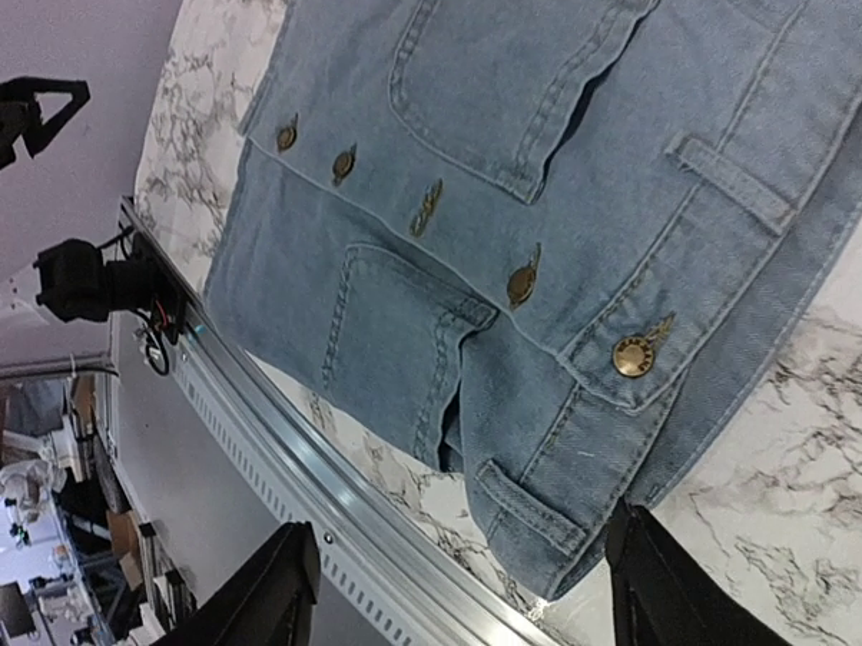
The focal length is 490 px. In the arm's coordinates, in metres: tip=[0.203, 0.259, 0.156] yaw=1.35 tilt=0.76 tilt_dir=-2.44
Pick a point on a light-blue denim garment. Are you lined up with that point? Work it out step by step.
Light-blue denim garment: pixel (663, 133)
Spot straight below the gripper: (626, 419)
Error right in the picture: about 0.016 m
Error up in the picture: about 0.117 m
Picture right, in the arm's axes = (cos(yaw), sin(yaw)) = (cos(1.35), sin(1.35)) = (0.219, 0.976)
Picture up, in the arm's axes = (-sin(yaw), cos(yaw)) = (-0.976, 0.219)
Move = error right * picture right + error up * picture up = 0.016 * (0.219, 0.976) + 0.117 * (-0.976, 0.219) = (-0.111, 0.041) m
Goal = tip + move = (0.203, 0.259) + (-0.111, 0.041) = (0.092, 0.300) m
Distance to move = sqrt((-0.111)^2 + 0.041^2) = 0.118 m
Lined up (within 0.02 m)? 0.118 >= 0.02, so no
